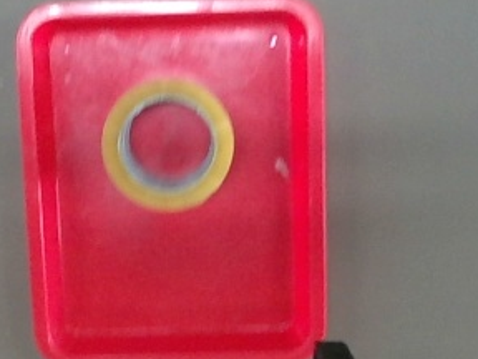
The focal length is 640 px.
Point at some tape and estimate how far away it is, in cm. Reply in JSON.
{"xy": [170, 142], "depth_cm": 59.1}
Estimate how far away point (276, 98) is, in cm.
58.7
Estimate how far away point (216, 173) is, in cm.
56.8
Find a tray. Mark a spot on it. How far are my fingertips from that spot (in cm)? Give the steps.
Where the fingertips would meet: at (131, 356), depth ≈ 16.4 cm
Tray: at (170, 349), depth ≈ 59.8 cm
Forward = object depth - fingertip depth = 59.8 - 16.4 = 43.4 cm
Right of the fingertips ≈ 0.8 cm
Down from the fingertips ≈ 15.2 cm
Total distance = √(forward² + right² + down²) = √(43.4² + 0.8² + 15.2²) = 46.0 cm
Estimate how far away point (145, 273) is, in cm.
60.8
